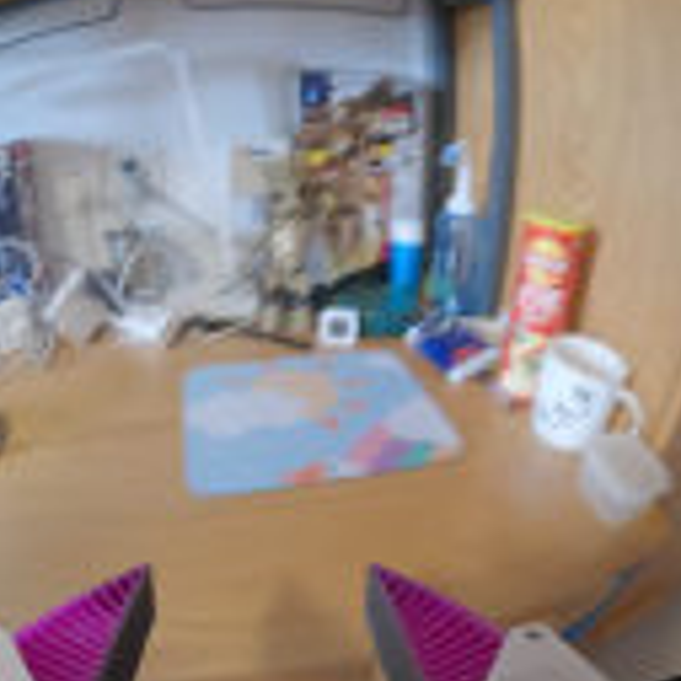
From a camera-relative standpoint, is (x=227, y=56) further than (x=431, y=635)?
Yes

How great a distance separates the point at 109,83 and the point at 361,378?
1.856ft

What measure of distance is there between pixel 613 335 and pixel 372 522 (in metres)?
0.36

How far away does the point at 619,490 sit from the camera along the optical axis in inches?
12.11

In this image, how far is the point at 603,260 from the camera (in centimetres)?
48.1

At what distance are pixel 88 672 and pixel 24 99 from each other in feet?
2.51

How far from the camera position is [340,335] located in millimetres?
580

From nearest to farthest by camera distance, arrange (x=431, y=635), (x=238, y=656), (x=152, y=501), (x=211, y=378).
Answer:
(x=431, y=635)
(x=238, y=656)
(x=152, y=501)
(x=211, y=378)

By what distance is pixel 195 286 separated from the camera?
0.65 meters

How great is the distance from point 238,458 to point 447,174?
0.61 meters

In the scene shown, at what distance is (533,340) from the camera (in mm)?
468

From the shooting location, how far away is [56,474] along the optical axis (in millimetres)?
324

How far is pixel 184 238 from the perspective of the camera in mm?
648

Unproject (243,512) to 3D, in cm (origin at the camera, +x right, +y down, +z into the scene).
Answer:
(-6.6, 12.2, 31.3)

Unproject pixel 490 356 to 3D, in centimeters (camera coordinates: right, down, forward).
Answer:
(18.0, 1.5, 54.0)

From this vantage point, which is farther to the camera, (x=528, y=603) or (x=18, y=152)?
(x=18, y=152)

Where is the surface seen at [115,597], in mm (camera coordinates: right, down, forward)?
(-63, 75, 110)

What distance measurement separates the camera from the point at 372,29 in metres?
0.70

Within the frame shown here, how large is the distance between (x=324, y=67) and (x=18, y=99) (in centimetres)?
50.0

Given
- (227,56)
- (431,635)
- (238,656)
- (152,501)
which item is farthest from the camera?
(227,56)

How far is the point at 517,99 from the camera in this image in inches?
22.63

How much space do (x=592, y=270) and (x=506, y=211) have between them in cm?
18.7

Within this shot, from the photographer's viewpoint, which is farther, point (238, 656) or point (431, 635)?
point (238, 656)
